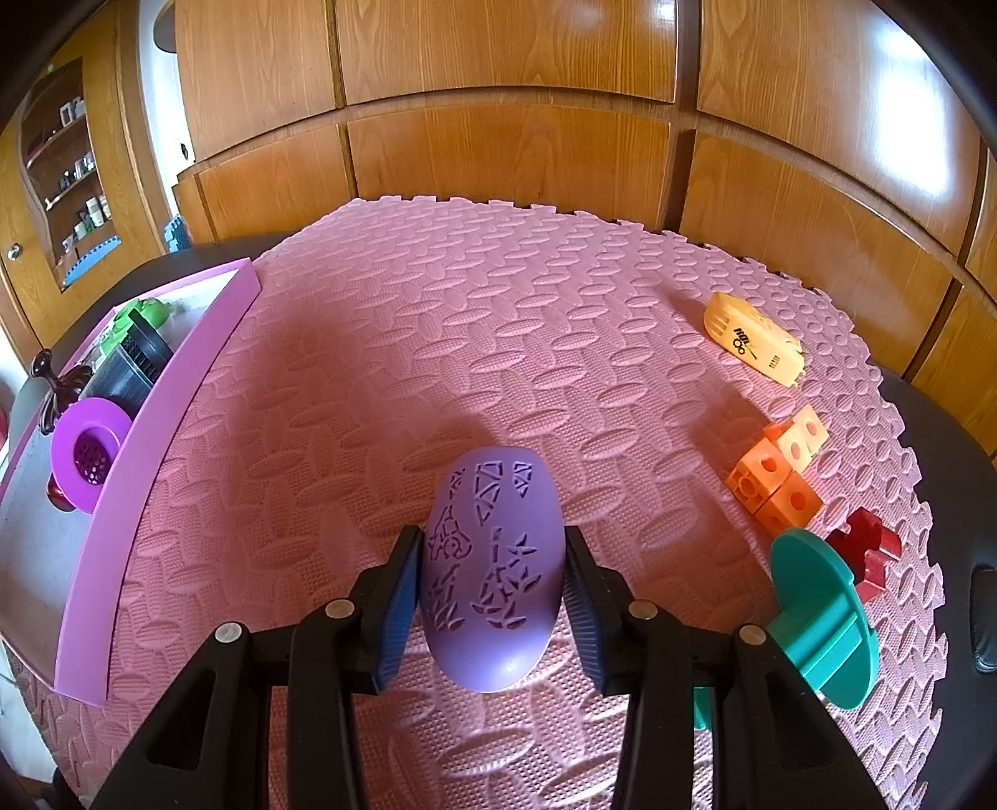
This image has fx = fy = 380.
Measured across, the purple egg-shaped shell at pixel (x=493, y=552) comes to 0.039m.
